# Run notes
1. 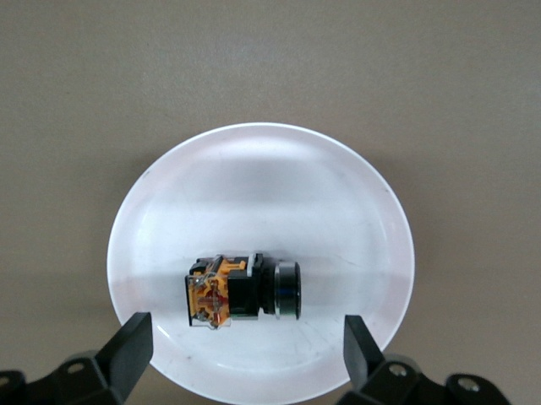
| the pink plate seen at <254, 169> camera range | 198 millimetres |
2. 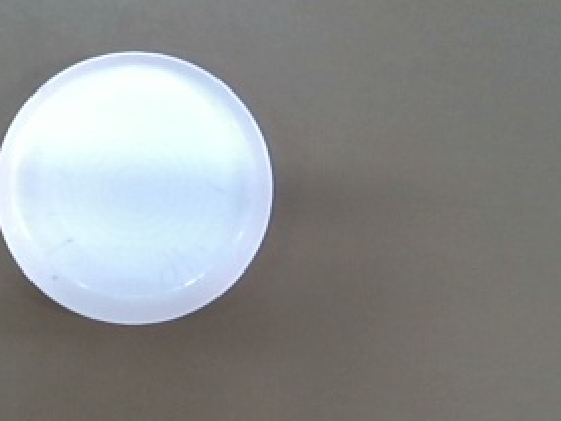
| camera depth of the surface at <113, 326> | 549 millimetres |
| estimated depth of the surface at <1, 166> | 495 millimetres |
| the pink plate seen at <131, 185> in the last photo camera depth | 530 millimetres |
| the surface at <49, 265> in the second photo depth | 529 millimetres |
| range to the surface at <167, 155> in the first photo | 177 millimetres |
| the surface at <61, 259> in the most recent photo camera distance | 531 millimetres |
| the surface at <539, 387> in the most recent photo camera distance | 623 millimetres |
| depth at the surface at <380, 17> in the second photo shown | 541 millimetres |
